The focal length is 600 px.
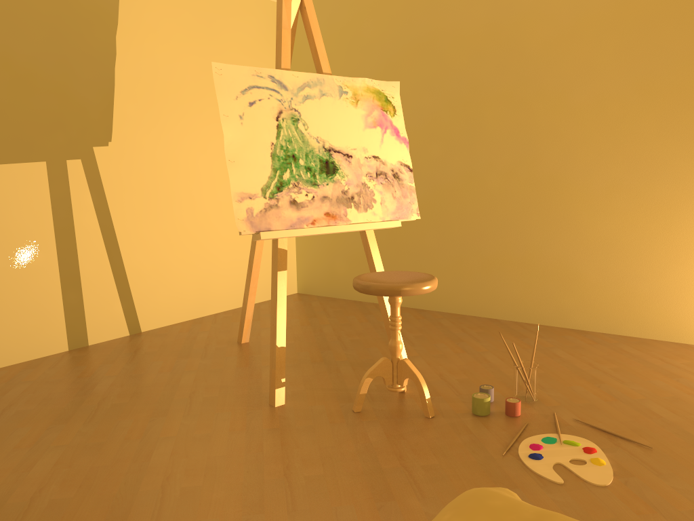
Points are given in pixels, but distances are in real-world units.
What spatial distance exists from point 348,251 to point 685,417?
276 centimetres

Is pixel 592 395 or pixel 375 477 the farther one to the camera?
pixel 592 395

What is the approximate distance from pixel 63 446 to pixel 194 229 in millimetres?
2118

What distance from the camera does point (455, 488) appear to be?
1858 millimetres

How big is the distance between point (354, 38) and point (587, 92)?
5.74 feet

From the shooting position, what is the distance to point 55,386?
2.87m

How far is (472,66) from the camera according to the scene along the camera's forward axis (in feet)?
12.8

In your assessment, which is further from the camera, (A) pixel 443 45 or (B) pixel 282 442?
(A) pixel 443 45

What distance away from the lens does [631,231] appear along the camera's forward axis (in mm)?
3443

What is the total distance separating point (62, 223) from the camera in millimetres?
3387

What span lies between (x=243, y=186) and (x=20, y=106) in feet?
5.06

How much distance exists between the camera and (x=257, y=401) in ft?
8.60

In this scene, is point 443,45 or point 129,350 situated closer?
point 129,350

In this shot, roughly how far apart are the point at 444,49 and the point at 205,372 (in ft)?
8.47

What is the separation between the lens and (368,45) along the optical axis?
14.2 feet

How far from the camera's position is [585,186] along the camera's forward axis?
3566 mm

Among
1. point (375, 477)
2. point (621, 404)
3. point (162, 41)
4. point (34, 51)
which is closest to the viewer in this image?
point (375, 477)

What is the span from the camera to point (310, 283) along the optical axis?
4952mm

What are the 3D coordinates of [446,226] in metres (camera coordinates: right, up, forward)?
(0.69, 0.23, 4.14)

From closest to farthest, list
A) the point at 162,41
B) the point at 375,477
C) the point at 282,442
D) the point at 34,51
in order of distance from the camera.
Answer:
the point at 375,477 < the point at 282,442 < the point at 34,51 < the point at 162,41

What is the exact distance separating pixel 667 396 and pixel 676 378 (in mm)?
266

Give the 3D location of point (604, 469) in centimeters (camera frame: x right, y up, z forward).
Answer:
(83, -68, 195)

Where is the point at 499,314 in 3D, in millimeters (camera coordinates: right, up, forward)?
(1015, -358, 3990)
